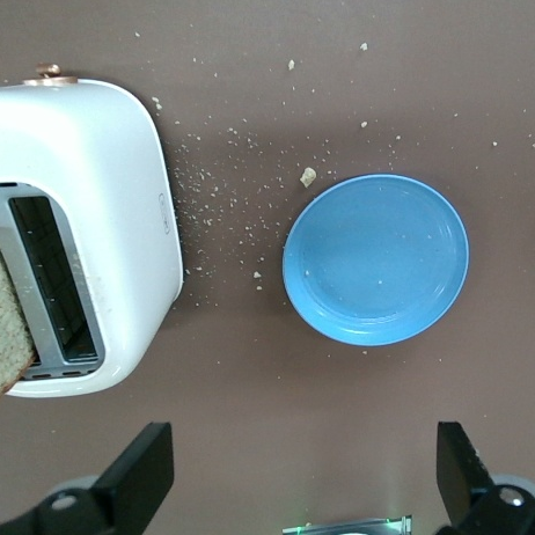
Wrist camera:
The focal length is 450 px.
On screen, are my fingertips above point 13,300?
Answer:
No
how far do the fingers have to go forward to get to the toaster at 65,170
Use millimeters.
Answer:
122 millimetres
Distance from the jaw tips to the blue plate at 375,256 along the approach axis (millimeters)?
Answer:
330 millimetres
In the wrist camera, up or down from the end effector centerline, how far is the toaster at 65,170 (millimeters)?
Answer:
Up: 109 millimetres
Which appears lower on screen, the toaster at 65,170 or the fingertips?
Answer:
The fingertips
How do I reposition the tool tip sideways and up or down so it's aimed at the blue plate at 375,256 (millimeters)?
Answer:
Right: 54 millimetres, then up: 40 millimetres
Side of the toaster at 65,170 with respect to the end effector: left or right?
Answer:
Left
